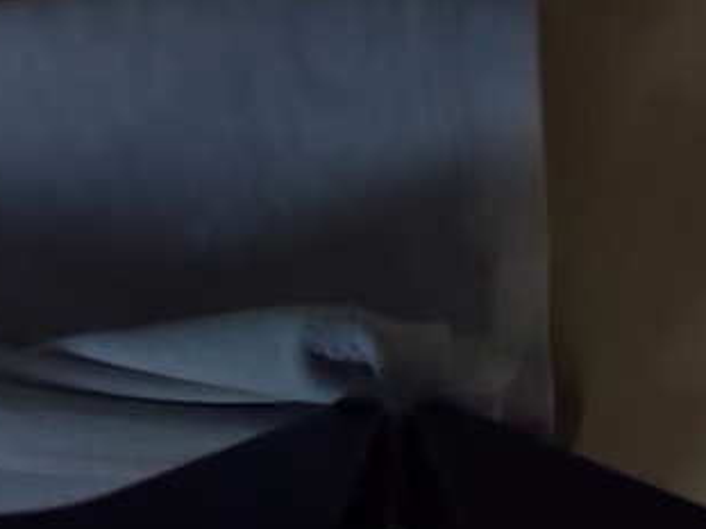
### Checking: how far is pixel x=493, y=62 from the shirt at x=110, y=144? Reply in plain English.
They're about 7 cm apart.

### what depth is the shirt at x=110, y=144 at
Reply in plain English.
I'd estimate 13 cm.

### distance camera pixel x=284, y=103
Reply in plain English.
Roughly 12 cm.

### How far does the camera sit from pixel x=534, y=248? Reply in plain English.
Around 12 cm.

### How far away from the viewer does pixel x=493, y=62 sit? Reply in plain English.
Looks like 11 cm.

